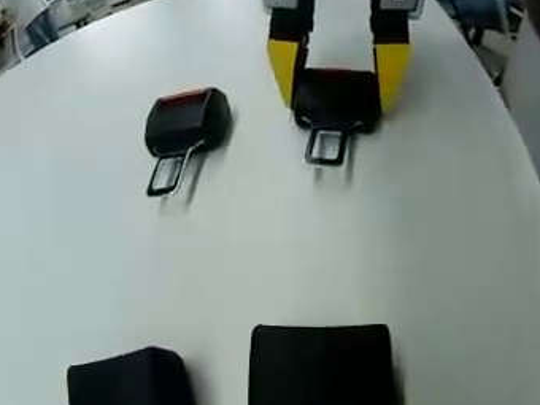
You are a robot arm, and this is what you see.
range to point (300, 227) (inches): 7
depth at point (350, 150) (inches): 8
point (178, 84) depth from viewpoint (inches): 11
